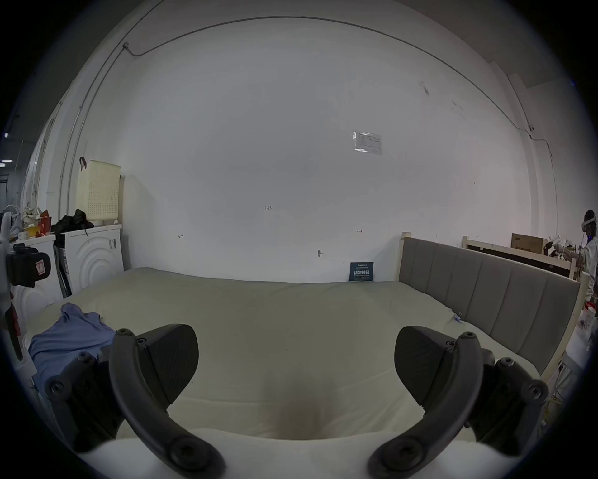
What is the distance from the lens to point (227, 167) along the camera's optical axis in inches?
41.33

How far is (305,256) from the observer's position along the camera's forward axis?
3.781 ft

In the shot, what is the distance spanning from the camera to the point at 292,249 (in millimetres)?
1142

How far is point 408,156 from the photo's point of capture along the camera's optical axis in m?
1.104

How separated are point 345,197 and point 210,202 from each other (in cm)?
89.9

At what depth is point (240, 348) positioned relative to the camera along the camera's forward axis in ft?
1.527

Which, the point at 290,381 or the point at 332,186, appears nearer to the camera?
the point at 290,381

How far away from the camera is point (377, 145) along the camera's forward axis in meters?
1.085

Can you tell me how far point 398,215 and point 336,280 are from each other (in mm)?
655

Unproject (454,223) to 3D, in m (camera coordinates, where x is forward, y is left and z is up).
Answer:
(1.195, -1.411, 0.153)

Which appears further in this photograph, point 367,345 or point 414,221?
point 414,221

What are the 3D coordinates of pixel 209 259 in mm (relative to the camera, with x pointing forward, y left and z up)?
(1117, 620, -133)

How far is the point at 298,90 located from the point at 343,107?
35.4 centimetres

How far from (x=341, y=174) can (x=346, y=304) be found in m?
0.804

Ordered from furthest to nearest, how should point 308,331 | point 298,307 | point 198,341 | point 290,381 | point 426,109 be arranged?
point 426,109 → point 298,307 → point 308,331 → point 198,341 → point 290,381

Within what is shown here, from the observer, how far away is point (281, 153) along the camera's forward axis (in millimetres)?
1060

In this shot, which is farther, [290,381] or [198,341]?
[198,341]

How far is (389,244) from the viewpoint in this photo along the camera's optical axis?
1177 mm

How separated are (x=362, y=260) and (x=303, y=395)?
3.266 ft

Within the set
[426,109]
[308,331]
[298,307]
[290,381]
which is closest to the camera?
[290,381]

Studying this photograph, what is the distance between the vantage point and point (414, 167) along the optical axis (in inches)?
43.98

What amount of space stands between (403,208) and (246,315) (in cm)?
123.1

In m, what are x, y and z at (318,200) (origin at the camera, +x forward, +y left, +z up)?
(1.113, -0.122, 0.256)
